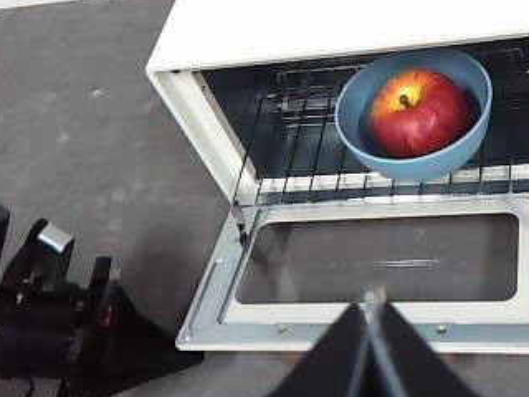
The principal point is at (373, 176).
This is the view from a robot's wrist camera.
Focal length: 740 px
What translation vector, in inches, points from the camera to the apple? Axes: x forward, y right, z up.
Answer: 21.0, 1.3, 1.8
